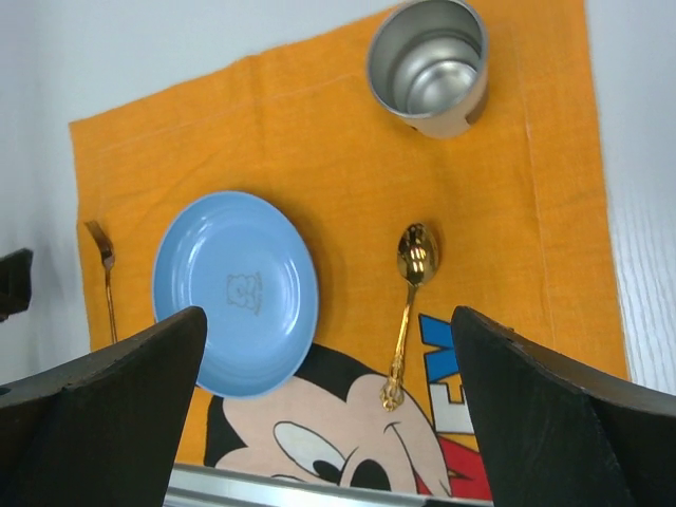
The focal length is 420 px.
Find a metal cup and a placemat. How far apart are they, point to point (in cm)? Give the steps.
Metal cup: pixel (428, 53), depth: about 31.9 cm
Placemat: pixel (287, 127), depth: about 39.6 cm
Difference across the image: about 12.3 cm
Depth difference = 39.6 - 31.9 = 7.7 cm
Distance = sqrt(difference across the image^2 + depth difference^2) = sqrt(12.3^2 + 7.7^2) = 14.5 cm
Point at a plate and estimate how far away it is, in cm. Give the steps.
Position in the image: (233, 259)
Edge pixels: (185, 209), (290, 376)
Apparent span = sqrt((290 - 185)^2 + (376 - 209)^2) = 197 px
Physical span: about 19.7 cm
Depth = focal length * physical span / apparent span = 420 * 19.7 / 197 = 42.0 cm
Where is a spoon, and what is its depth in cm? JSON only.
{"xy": [416, 252], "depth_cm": 32.5}
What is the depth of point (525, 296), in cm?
31.2
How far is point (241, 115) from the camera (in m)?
0.418
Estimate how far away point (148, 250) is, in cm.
47.1
